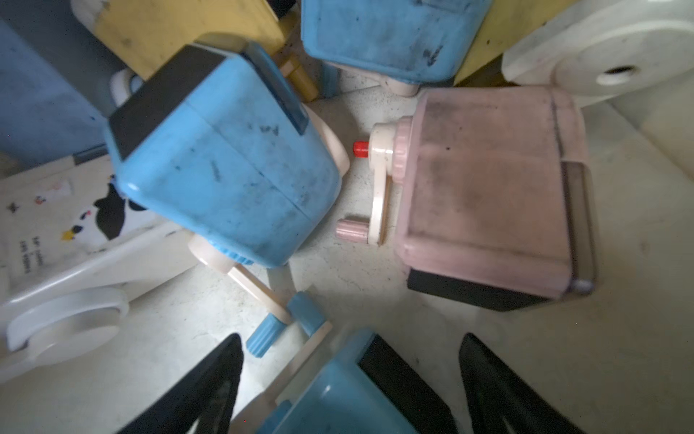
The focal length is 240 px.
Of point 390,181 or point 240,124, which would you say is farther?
point 390,181

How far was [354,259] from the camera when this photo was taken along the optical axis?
128 mm

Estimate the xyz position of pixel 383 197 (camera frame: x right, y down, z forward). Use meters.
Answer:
(0.018, -0.007, 0.123)

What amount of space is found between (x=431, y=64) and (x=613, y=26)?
0.053m

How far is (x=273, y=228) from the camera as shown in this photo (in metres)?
0.096

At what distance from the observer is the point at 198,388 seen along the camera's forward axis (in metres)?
0.070

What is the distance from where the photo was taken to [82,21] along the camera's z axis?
10.5cm

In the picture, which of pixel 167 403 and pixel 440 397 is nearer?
pixel 167 403

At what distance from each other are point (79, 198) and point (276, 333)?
101 millimetres

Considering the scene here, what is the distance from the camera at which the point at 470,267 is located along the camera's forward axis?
0.234ft

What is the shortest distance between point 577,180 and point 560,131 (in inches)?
0.67

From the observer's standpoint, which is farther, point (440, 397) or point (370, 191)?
point (370, 191)

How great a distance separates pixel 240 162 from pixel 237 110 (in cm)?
1.5

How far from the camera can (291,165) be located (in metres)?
0.091

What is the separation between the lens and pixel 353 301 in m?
0.121

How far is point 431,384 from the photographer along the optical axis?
10.6cm

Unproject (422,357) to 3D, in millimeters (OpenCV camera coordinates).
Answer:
(34, 61, 110)
